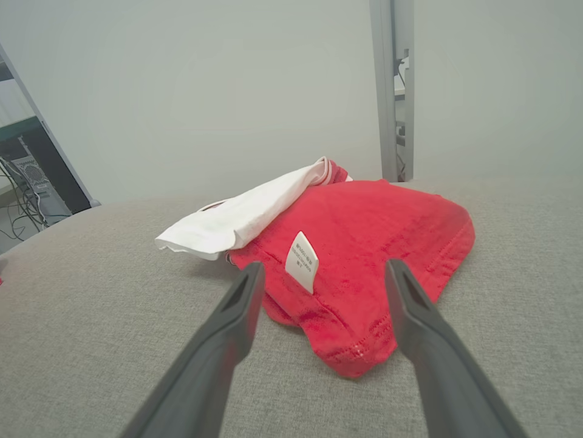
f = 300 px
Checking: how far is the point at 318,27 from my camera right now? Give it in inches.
23.0
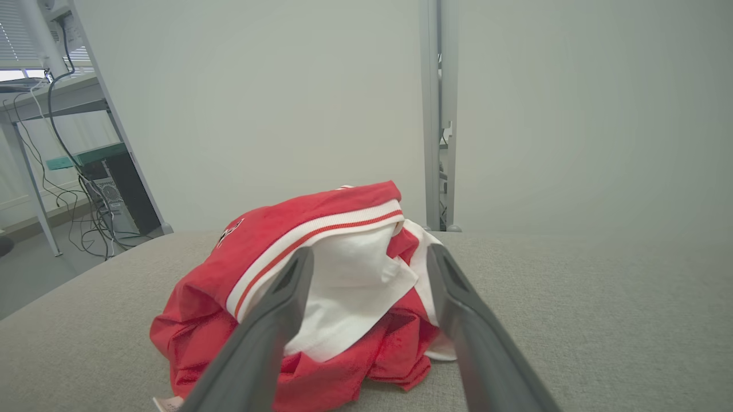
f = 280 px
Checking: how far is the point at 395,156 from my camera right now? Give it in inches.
27.3
